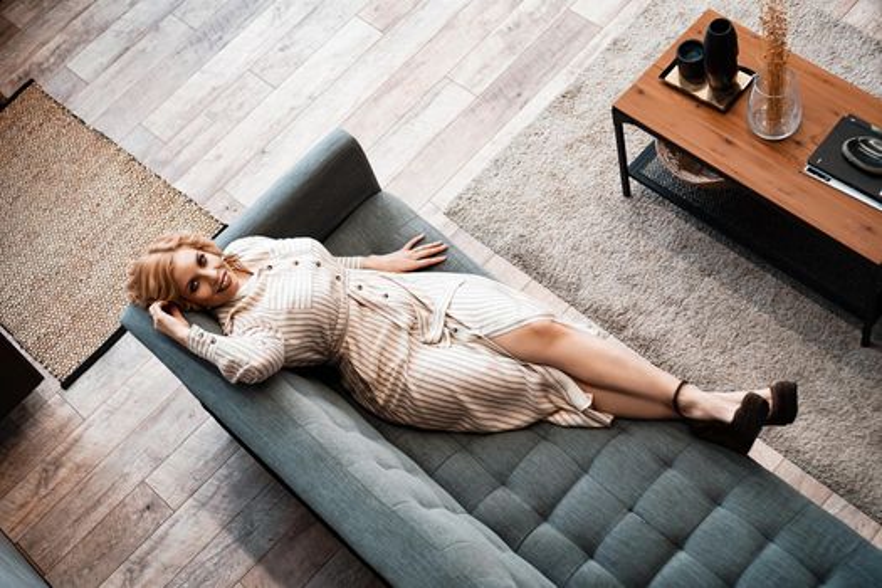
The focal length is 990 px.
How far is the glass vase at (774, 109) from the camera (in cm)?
256.2
